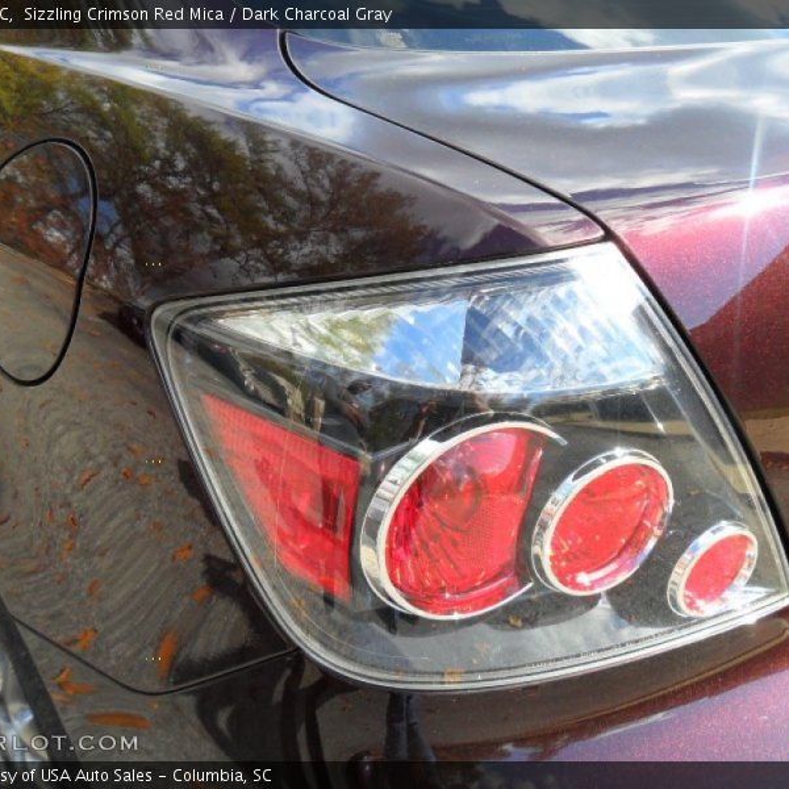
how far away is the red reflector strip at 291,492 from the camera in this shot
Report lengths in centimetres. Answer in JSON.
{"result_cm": 89.2}
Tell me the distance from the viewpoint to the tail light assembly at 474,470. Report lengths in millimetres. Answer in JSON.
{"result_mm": 867}
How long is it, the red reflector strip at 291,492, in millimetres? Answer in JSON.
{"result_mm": 143}
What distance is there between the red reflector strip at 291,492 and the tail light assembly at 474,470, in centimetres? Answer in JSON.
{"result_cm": 10.9}
